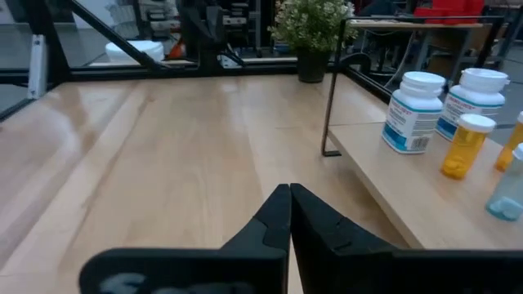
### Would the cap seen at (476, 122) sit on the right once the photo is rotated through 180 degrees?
No.

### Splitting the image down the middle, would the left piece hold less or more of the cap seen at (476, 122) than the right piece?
Less.

